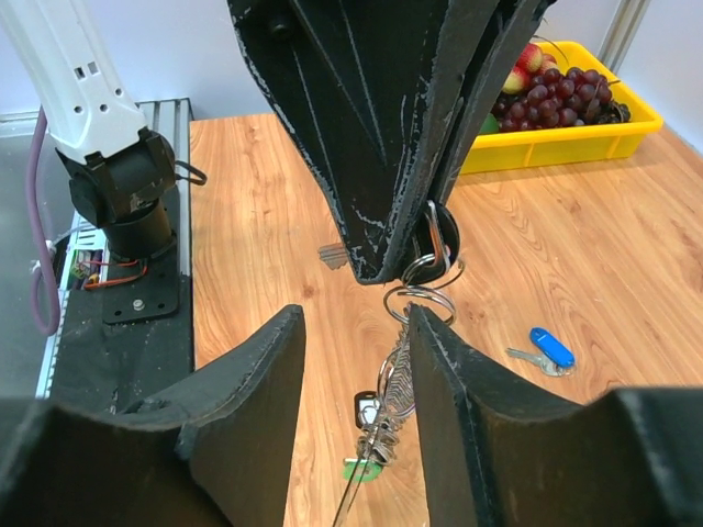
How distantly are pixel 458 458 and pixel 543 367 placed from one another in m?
0.398

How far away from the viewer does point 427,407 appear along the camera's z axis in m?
0.109

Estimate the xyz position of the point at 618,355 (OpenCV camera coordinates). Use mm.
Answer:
(257, 88, 446)

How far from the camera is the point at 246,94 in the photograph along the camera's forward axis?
748 millimetres

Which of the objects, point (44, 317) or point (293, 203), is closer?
point (44, 317)

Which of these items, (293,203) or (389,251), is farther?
(293,203)

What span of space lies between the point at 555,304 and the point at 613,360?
76 mm

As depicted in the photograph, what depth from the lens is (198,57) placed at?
691 mm

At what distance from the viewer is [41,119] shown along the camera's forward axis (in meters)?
0.381

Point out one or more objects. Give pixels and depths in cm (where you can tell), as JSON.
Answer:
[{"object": "black-headed key", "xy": [366, 410]}, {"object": "green-headed key", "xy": [361, 468]}, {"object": "blue-headed key", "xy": [550, 347], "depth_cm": 44.2}]

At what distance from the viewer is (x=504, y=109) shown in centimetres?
62.4

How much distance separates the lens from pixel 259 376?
9.1 cm

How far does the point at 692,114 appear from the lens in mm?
697

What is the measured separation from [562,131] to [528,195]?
8.9cm

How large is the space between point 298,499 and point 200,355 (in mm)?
159

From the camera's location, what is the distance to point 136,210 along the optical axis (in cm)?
45.5

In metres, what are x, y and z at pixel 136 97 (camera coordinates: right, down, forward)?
(-0.323, -0.251, 0.710)
